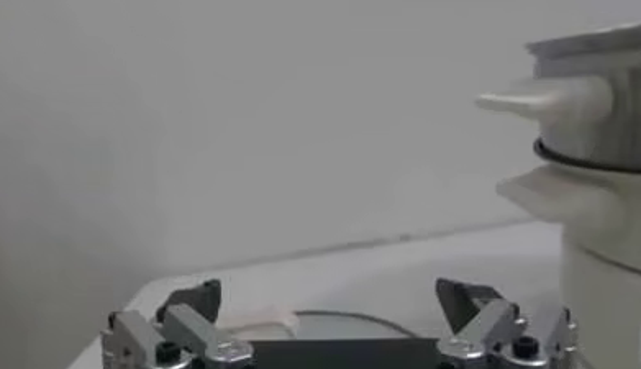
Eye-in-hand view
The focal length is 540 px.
### From the viewpoint of this shot, is the point at 628,177 under 120 millimeters away?
No

### I'd like to know the distance between the point at 628,177 and the point at 233,187. Use mm. Just the number.
515

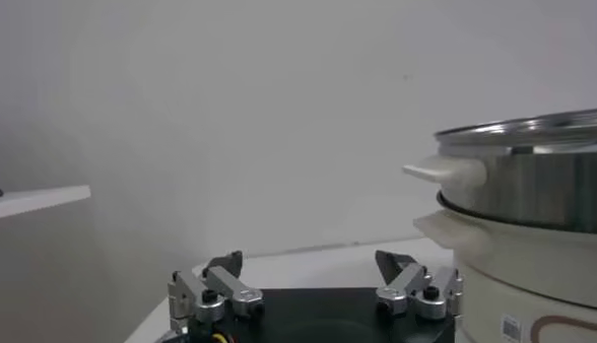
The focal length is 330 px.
### From the viewpoint of this shot, is the point at 64,36 under 280 millimeters away?
No

### I'd like to know the distance between the point at 585,33 and the point at 105,115. Use mm. Just the number.
960

